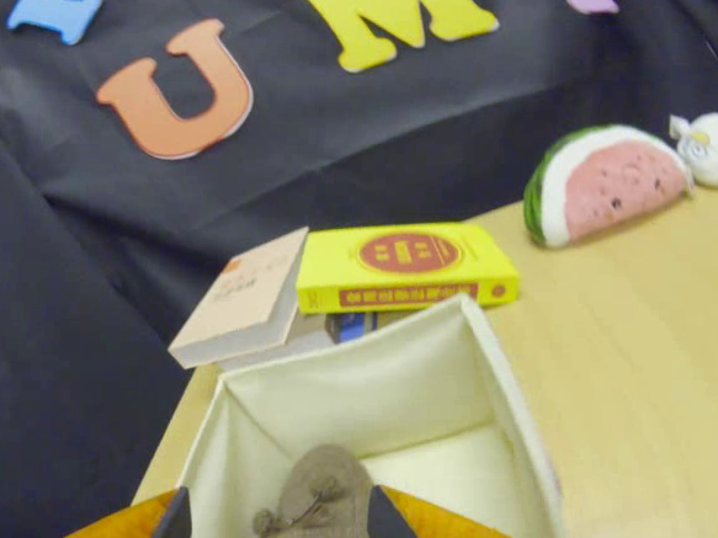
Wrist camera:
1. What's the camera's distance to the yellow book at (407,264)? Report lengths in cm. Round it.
~49 centimeters
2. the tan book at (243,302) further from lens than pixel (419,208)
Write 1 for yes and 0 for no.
0
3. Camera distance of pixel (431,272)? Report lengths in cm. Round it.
~47 centimeters
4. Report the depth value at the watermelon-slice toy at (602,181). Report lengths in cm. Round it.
~47 centimeters
